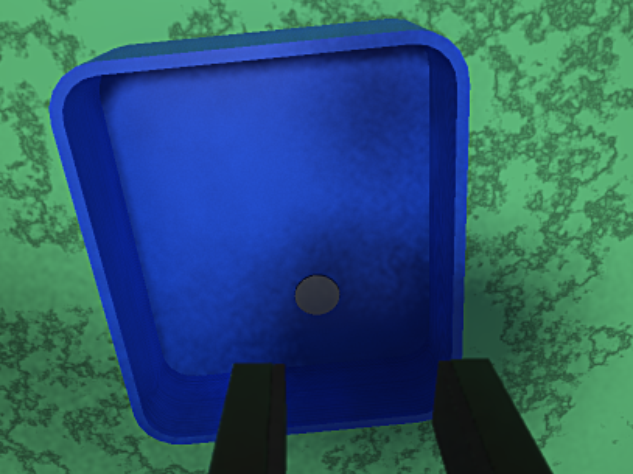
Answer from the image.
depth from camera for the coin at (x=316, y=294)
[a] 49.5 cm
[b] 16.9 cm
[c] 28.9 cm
c

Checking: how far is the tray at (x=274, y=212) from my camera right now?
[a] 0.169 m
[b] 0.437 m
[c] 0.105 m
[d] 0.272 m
d

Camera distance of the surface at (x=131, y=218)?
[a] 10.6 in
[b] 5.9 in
a

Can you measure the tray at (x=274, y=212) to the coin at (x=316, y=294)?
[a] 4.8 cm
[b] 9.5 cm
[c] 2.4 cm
a

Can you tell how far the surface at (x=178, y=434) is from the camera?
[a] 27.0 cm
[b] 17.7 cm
a

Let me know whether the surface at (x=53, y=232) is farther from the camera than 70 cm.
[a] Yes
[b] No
b

